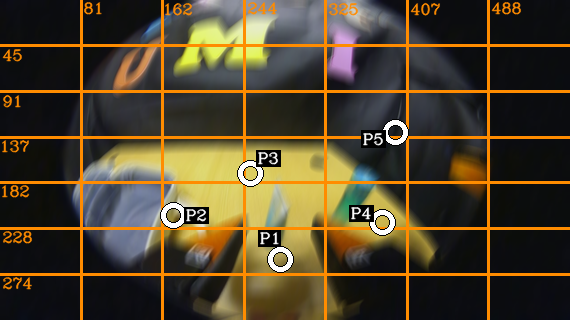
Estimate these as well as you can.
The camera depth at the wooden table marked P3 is 34.8 centimeters.
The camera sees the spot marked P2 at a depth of 15.2 centimeters.
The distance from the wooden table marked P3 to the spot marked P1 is 24.2 centimeters.
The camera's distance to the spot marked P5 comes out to 52.4 centimeters.
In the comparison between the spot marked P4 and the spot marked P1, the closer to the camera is the spot marked P1.
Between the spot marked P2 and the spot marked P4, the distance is 40.1 centimeters.
